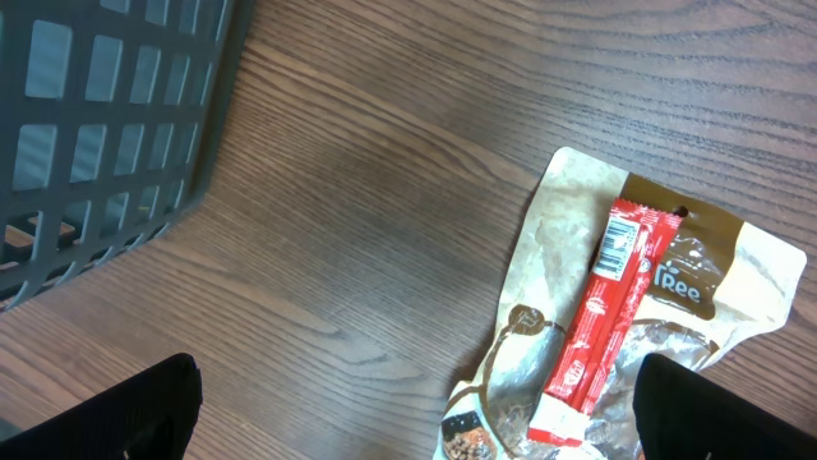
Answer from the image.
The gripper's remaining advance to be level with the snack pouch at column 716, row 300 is 11.9 cm.
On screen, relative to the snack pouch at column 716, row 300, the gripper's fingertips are lower.
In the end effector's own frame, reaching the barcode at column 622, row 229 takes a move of 11.4 cm to the right, 2.3 cm down and 12.7 cm forward.
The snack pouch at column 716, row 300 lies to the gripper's right.
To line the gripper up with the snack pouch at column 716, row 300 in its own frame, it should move 17.3 cm to the right and 6.4 cm down.
